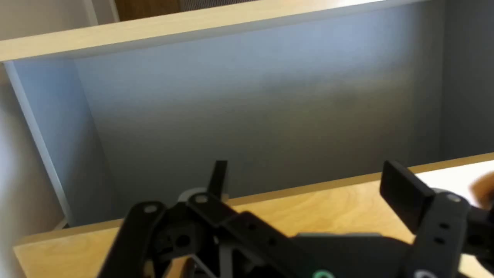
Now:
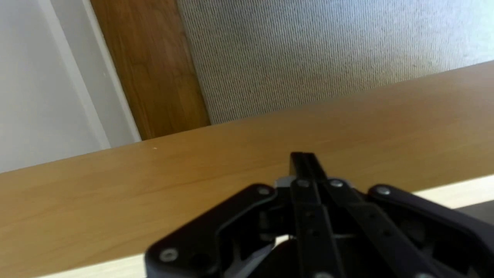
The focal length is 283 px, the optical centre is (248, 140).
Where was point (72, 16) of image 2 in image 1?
[105, 13]
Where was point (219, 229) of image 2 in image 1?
on the gripper
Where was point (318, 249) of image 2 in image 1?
on the gripper
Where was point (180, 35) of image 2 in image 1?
hidden
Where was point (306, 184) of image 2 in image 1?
on the gripper
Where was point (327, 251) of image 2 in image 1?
on the gripper
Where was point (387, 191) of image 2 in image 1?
on the gripper
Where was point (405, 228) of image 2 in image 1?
on the gripper
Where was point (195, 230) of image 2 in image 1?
on the gripper
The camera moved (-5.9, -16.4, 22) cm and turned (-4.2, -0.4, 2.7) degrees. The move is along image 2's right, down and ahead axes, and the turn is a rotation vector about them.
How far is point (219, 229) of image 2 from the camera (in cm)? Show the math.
Match in image 1: it moves with the camera, so can't triangulate
Depth by eye ≈ 9.5 cm
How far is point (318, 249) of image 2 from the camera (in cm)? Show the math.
Match in image 1: it moves with the camera, so can't triangulate
Depth by eye ≈ 7.9 cm
